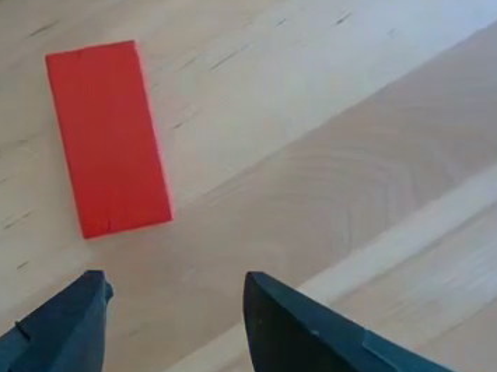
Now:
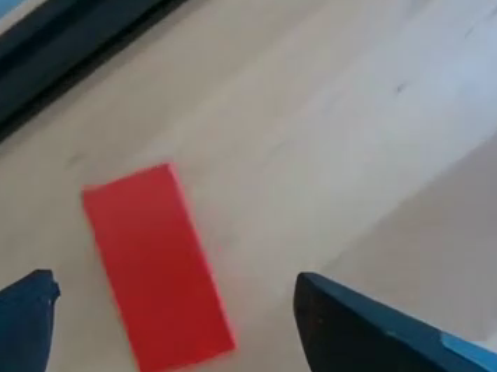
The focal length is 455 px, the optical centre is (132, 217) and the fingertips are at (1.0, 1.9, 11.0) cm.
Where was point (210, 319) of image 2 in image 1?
[155, 189]
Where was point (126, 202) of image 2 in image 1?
[91, 71]
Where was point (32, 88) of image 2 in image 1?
out of view
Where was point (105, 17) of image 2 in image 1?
out of view
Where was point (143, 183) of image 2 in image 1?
[108, 57]
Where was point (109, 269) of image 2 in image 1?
[64, 132]
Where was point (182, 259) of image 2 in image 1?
[136, 132]
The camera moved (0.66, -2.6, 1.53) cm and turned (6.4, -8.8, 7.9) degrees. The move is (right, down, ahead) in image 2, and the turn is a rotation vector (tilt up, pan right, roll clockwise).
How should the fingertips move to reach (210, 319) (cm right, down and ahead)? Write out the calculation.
In image 1: (155, 189)
Lens distortion: small
Without the rotation = (155, 189) rotated by (-6.4, 8.8, -7.9) degrees = (225, 232)
Parallax in y = 232 - 319 = -87 px
Pixels from centre = 232 - 217 = 15 px
Depth = (focal length * move down - pixels from centre * move ahead) / parallax = (455 * (-2.6) - 15 * 1.53) / (-87) = (-1183 - 22.95) / (-87) = -1205.95 / (-87) = 13.9 cm
Right of the camera = (x - centre x) * depth / focal length = (210 - 132) * 13.9 / 455 = 2.4 cm
Down from the camera = (y - centre y) * depth / focal length = (319 - 217) * 13.9 / 455 = 3.1 cm
Offset = (right, down, depth) - fingertips = (2.4, 3.1, 13.9) - (1.0, 1.9, 11.0) = (1.4, 1.2, 2.9) cm
Between the fingers? no
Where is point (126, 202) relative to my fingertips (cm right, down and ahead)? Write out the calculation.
In image 1: (91, 71)
Lens distortion: small
Without the rotation = (91, 71) rotated by (-6.4, 8.8, -7.9) degrees = (145, 128)
Parallax in y = 128 - 202 = -74 px
Pixels from centre = 128 - 217 = -89 px
Depth = (focal length * move down - pixels from centre * move ahead) / parallax = (455 * (-2.6) - (-89) * 1.53) / (-74) = (-1183 - (-136.17)) / (-74) = -1046.83 / (-74) = 14.1 cm
Right of the camera = (x - centre x) * depth / focal length = (126 - 132) * 14.1 / 455 = -0.2 cm
Down from the camera = (y - centre y) * depth / focal length = (202 - 217) * 14.1 / 455 = -0.5 cm
Offset = (right, down, depth) - fingertips = (-0.2, -0.5, 14.1) - (1.0, 1.9, 11.0) = (-1.2, -2.4, 3.1) cm
Between the fingers? no
